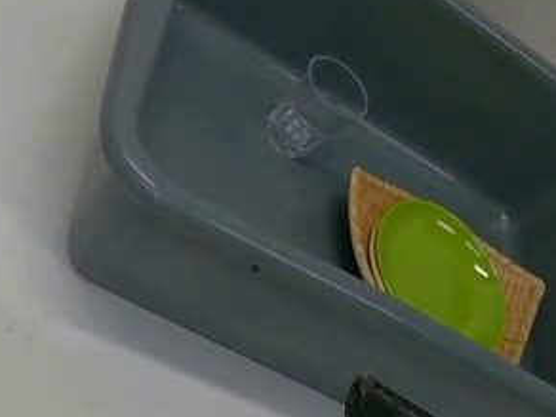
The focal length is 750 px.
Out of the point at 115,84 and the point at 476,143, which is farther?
the point at 476,143

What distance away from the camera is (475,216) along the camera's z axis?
0.811 metres

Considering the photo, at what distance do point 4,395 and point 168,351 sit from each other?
0.122 m

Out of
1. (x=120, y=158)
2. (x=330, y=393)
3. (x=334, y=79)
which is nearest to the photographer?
(x=120, y=158)

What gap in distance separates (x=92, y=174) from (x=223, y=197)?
0.158 m

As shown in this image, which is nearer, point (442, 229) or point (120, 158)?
point (120, 158)

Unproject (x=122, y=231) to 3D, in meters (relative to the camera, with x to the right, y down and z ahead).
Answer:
(-0.089, 0.013, 0.423)

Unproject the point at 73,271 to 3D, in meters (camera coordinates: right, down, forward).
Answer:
(-0.136, 0.041, 0.485)

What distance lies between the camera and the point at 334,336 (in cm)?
47.6

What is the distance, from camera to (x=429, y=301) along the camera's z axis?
66.1 centimetres

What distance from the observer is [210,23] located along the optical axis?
696mm

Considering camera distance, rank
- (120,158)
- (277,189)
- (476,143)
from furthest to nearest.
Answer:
(476,143) > (277,189) > (120,158)

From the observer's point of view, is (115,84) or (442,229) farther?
(442,229)

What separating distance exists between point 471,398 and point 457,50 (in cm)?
33.7

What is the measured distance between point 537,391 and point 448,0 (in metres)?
0.353

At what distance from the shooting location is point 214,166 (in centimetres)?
61.5

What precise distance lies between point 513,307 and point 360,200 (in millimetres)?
179

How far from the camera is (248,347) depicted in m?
0.521

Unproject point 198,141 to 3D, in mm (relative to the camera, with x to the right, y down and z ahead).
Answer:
(-65, -54, 618)

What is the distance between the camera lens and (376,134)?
0.775 metres

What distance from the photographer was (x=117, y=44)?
0.412 metres

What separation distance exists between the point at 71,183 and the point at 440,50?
0.367m

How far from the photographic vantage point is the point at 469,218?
0.802 meters
